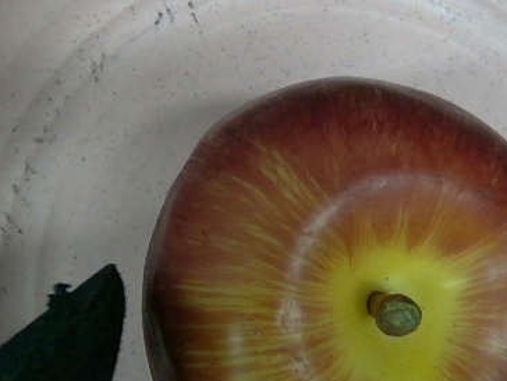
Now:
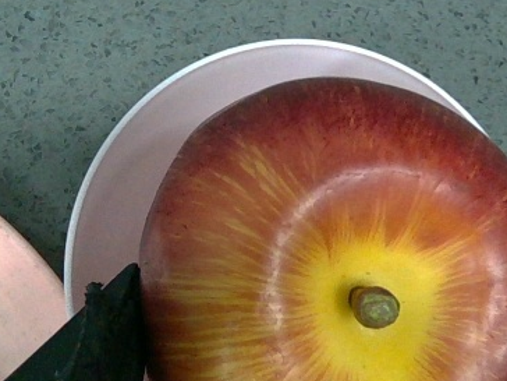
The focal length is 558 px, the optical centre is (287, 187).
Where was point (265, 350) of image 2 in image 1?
moved
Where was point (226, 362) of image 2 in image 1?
moved
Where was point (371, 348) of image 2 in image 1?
moved
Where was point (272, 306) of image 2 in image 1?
moved
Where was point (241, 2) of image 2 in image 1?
out of view
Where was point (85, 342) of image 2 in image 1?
on the gripper
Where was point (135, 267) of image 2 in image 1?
on the gripper
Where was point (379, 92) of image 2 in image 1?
on the gripper
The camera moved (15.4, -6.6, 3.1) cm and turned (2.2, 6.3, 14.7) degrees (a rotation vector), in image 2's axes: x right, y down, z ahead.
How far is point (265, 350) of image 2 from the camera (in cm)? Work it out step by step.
In image 1: it moved, so can't triangulate
Depth by eye ≈ 7.8 cm
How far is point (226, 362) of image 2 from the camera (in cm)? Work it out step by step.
In image 1: it moved, so can't triangulate
Depth by eye ≈ 7.8 cm
